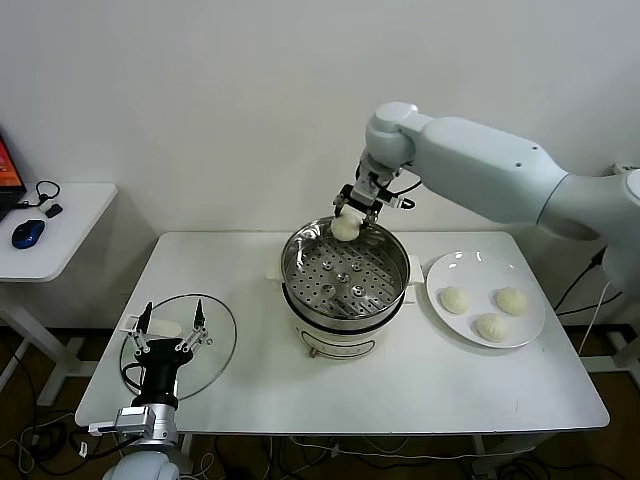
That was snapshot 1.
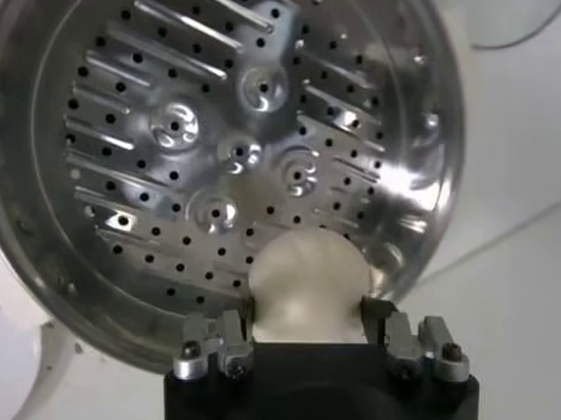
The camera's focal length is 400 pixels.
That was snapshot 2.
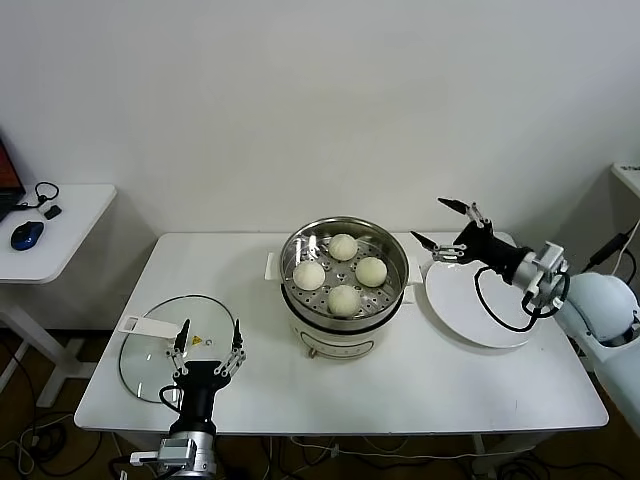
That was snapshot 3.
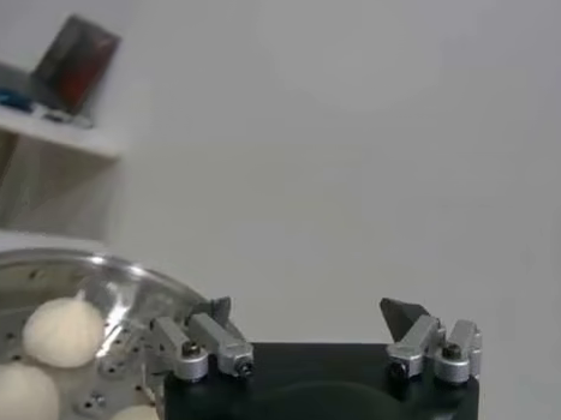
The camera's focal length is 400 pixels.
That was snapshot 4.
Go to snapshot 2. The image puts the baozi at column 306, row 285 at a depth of 9.1 inches.
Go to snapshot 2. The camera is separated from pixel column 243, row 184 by 12.4 inches.
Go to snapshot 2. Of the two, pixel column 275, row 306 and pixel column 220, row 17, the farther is pixel column 220, row 17.
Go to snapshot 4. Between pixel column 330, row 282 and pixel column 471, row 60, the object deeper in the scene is pixel column 330, row 282.
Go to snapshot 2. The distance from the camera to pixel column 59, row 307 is 9.4 inches.
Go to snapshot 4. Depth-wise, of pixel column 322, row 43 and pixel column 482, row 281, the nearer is pixel column 482, row 281.
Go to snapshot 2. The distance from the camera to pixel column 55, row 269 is 10.2 inches.
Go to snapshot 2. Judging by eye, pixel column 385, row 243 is 12.8 inches from the camera.
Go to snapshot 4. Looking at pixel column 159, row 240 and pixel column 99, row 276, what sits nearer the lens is pixel column 99, row 276.
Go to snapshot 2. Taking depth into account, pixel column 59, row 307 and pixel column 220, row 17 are 8.5 inches apart.
